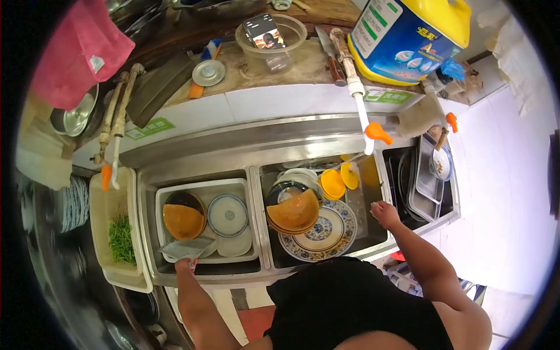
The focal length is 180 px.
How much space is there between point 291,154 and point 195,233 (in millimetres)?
543

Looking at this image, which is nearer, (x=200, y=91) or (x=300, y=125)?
(x=200, y=91)

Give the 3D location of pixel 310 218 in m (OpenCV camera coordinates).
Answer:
(0.094, 0.200, 0.791)

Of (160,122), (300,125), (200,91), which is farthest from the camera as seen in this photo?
(300,125)

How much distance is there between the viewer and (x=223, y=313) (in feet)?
3.715

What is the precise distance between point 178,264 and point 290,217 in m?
0.526

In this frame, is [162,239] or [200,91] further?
[162,239]

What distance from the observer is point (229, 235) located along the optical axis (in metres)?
0.743

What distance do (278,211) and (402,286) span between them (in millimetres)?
1227

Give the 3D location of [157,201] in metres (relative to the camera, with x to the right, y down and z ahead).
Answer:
(-0.621, 0.130, 0.673)

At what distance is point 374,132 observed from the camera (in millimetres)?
332

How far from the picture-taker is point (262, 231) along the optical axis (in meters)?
0.638

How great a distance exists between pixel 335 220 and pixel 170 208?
762 mm

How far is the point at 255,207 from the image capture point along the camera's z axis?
0.652 meters

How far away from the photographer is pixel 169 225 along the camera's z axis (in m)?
0.669

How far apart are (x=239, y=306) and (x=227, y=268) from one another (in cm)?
82.3

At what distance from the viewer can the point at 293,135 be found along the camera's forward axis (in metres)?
0.656

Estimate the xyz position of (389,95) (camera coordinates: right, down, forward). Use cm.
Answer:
(32.6, -25.5, 47.4)

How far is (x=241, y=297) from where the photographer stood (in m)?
1.148

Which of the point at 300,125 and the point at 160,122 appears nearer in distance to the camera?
the point at 160,122

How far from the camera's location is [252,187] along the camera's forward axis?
66.6 cm

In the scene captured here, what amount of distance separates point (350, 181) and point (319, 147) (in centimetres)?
28.3

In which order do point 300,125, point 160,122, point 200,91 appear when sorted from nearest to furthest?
point 200,91 → point 160,122 → point 300,125
